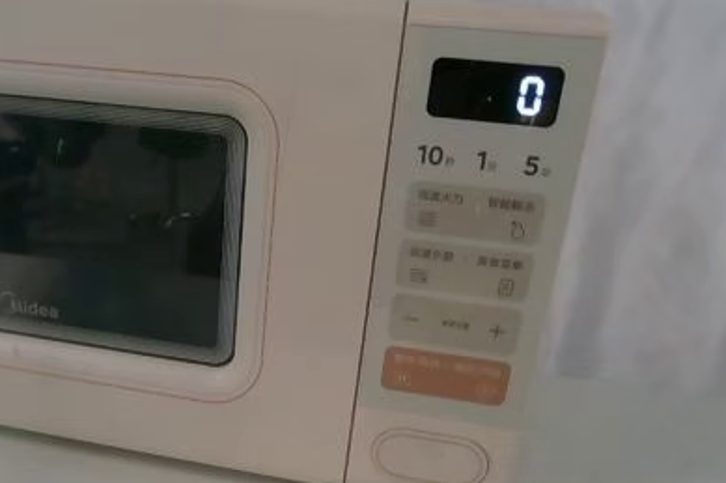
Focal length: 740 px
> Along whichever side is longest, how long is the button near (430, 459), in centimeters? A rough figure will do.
about 6 cm
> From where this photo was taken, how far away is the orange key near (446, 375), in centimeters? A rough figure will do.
about 35 cm
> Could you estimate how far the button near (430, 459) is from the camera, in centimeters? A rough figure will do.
about 36 cm
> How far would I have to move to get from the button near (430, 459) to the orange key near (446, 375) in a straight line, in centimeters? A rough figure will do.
about 5 cm
